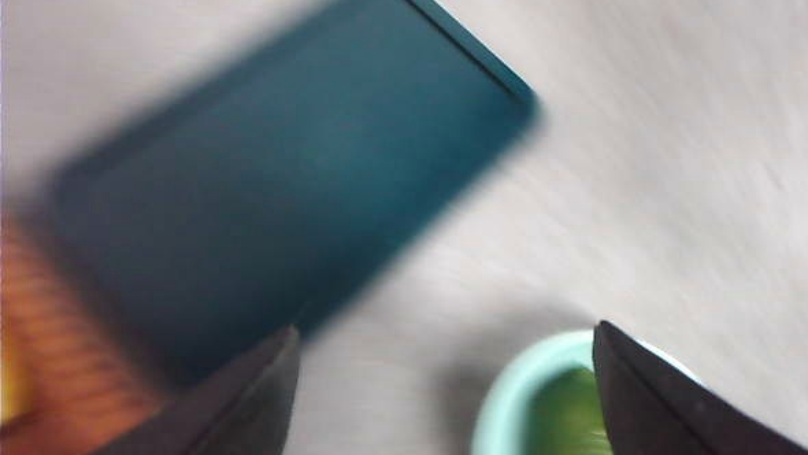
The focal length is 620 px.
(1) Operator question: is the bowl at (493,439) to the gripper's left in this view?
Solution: Nope.
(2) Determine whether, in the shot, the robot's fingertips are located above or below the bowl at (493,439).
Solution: Above.
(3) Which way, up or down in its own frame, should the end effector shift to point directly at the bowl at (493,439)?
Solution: Down.
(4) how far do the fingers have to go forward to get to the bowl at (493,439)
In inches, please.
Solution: About 5.9 inches.
